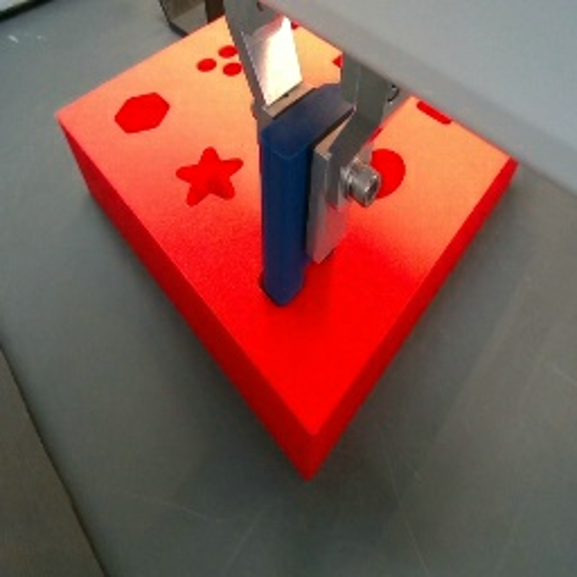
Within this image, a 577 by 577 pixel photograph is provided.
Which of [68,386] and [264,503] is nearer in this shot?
[264,503]

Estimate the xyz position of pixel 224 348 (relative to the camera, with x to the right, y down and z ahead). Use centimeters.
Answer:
(-2.8, 2.1, 17.5)

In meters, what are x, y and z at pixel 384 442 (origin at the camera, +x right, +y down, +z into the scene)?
(0.052, 0.058, 0.178)

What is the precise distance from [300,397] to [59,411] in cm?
13.9

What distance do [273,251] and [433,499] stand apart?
11.8cm

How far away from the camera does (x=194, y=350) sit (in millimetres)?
204

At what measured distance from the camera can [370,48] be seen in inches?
2.72

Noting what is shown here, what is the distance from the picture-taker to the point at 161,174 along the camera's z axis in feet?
0.656

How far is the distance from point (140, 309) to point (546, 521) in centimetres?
22.8

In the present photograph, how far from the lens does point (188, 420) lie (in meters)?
0.186

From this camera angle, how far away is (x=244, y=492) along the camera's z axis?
0.555 ft

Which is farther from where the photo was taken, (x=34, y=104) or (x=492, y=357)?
(x=34, y=104)

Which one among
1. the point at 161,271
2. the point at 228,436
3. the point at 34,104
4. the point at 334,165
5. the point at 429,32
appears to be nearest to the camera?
the point at 429,32

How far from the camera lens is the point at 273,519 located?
164 mm

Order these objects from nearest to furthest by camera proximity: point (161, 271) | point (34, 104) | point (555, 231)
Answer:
point (161, 271)
point (555, 231)
point (34, 104)

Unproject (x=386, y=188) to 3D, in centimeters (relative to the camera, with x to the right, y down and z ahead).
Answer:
(6.0, -4.4, 20.3)

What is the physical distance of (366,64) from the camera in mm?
72

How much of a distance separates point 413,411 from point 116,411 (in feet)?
0.521

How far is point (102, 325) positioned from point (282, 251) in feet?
0.453

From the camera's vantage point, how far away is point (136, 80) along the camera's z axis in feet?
0.808

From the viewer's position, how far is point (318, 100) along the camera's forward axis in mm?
123

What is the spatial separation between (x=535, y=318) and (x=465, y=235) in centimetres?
5.8

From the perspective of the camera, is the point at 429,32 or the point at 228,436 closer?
the point at 429,32
